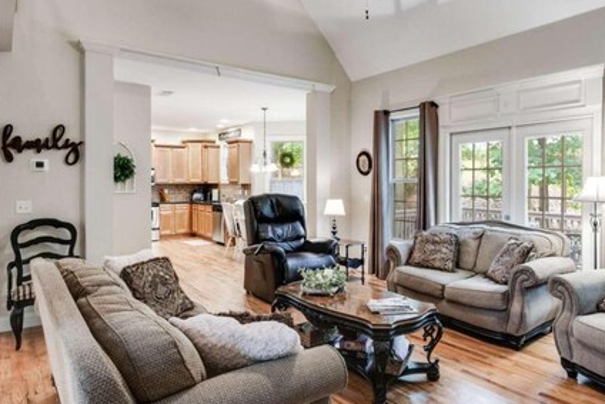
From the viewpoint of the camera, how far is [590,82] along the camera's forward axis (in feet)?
12.4

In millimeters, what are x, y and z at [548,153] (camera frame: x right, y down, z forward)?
(2533, -500, 4206)

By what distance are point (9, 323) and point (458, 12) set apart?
536cm

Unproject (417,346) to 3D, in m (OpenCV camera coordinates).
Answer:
(0.96, 1.19, 3.52)

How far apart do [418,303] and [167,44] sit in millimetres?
3797

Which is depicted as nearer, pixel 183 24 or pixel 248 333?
pixel 248 333

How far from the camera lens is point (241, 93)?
20.9 ft

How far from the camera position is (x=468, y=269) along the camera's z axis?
13.8 feet

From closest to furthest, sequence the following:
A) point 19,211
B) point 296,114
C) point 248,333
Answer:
point 248,333 → point 19,211 → point 296,114

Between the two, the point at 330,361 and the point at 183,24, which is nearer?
the point at 330,361

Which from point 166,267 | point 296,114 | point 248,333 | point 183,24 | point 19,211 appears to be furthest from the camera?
point 296,114

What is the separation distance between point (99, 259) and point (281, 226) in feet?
6.66

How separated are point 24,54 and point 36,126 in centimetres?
65

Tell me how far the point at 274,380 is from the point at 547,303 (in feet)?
9.91

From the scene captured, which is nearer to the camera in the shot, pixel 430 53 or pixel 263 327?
pixel 263 327

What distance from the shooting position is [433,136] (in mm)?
5102

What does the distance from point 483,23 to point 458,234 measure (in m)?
2.27

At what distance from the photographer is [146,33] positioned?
458 centimetres

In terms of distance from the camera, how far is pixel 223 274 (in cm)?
637

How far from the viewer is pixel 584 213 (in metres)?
3.95

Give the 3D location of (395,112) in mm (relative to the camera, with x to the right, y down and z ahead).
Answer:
(1275, -1222, 5638)

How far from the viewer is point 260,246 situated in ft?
15.7

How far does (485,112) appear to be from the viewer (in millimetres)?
4647
